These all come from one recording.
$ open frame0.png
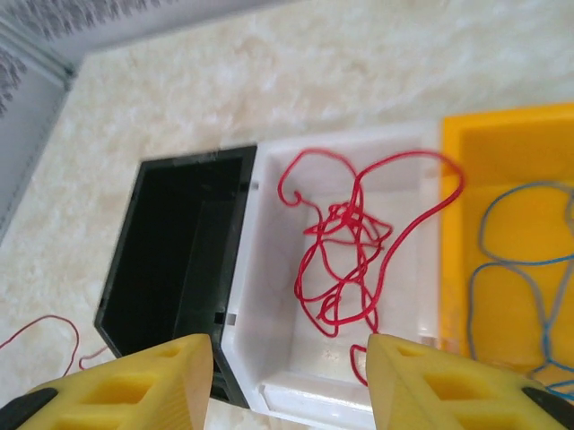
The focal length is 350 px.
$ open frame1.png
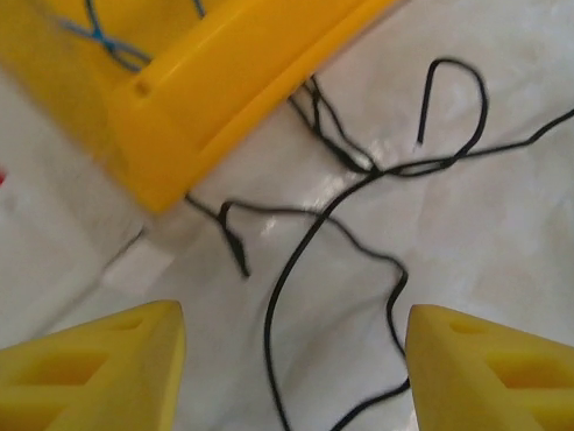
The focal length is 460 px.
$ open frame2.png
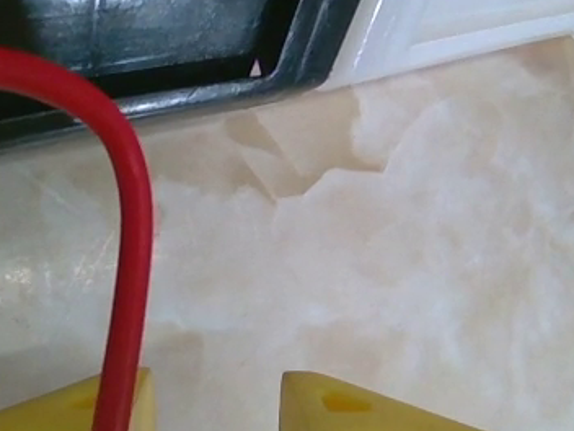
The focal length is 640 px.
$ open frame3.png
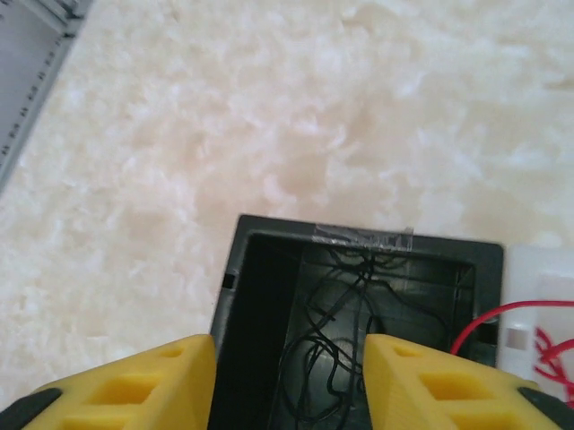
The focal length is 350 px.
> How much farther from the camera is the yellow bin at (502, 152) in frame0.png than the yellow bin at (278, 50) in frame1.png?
4.0 inches
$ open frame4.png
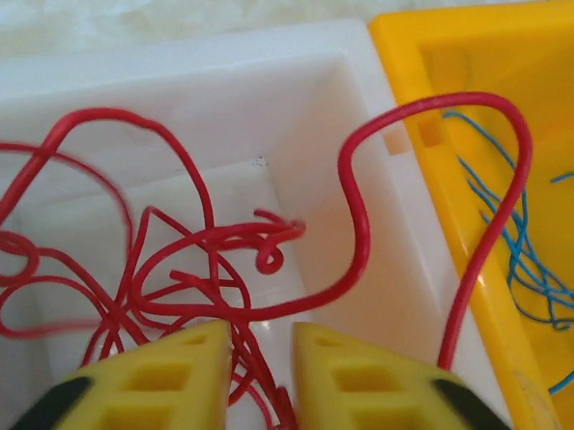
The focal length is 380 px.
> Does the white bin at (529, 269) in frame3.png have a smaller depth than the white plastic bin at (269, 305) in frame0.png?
Yes
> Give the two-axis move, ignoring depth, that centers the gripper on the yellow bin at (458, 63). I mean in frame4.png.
Right 2.4 inches, up 2.3 inches
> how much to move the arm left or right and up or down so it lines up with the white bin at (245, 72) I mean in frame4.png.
Left 0.2 inches, up 2.4 inches
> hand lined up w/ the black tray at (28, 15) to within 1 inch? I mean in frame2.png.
No
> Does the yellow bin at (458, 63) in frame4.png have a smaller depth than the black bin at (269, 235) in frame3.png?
Yes
